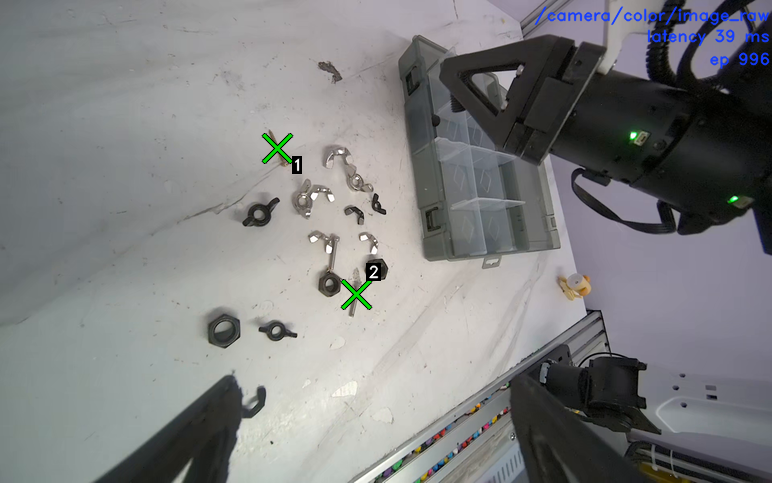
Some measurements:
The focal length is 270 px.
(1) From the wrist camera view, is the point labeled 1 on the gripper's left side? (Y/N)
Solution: Y
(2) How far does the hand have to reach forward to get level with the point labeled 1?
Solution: ~23.8 cm
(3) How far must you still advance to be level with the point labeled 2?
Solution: ~18.9 cm
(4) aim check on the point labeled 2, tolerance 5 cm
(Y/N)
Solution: N
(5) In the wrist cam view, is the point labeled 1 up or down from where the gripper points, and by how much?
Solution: Up by 3.7 cm
